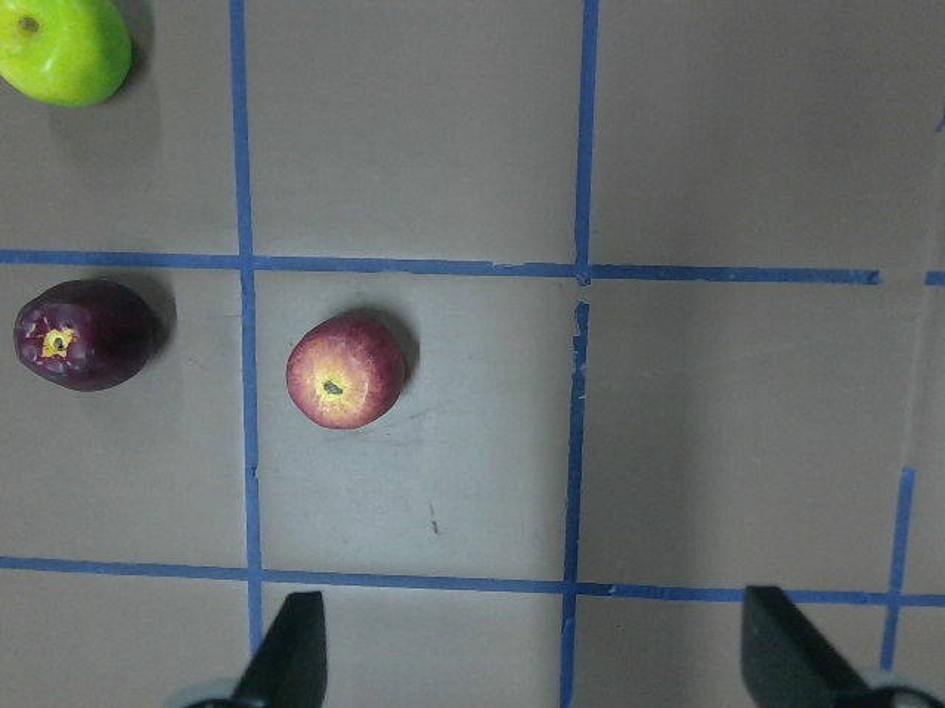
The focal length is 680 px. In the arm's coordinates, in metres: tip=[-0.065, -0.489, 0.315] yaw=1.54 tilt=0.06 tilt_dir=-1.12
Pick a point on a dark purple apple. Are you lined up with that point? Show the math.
Dark purple apple: pixel (83, 335)
Going straight down, the gripper lands at: (521, 372)
Offset right in the image ≈ -0.275 m
Offset up in the image ≈ 0.037 m
Image right, in the arm's axes = (cos(yaw), sin(yaw)) = (cos(1.54), sin(1.54)) = (0.031, 1.000)
Image up, in the arm's axes = (-sin(yaw), cos(yaw)) = (-1.000, 0.031)
Move = offset right × image right + offset up × image up = -0.275 × (0.031, 1.000) + 0.037 × (-1.000, 0.031) = (-0.046, -0.274) m
Target = tip + move = (-0.065, -0.489) + (-0.046, -0.274) = (-0.111, -0.763) m
Distance to move = √((-0.046)² + (-0.274)²) = 0.278 m
Lined up (within 0.02 m)? 0.278 ≥ 0.02, so no
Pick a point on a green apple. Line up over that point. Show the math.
Green apple: pixel (64, 47)
Going straight down, the gripper lands at: (521, 372)
Offset right in the image ≈ -0.280 m
Offset up in the image ≈ 0.214 m
Image right, in the arm's axes = (cos(yaw), sin(yaw)) = (cos(1.54), sin(1.54)) = (0.031, 1.000)
Image up, in the arm's axes = (-sin(yaw), cos(yaw)) = (-1.000, 0.031)
Move = offset right × image right + offset up × image up = -0.280 × (0.031, 1.000) + 0.214 × (-1.000, 0.031) = (-0.223, -0.273) m
Target = tip + move = (-0.065, -0.489) + (-0.223, -0.273) = (-0.288, -0.762) m
Distance to move = √((-0.223)² + (-0.273)²) = 0.353 m
Already lined up (within 0.02 m)? 0.353 ≥ 0.02, so no
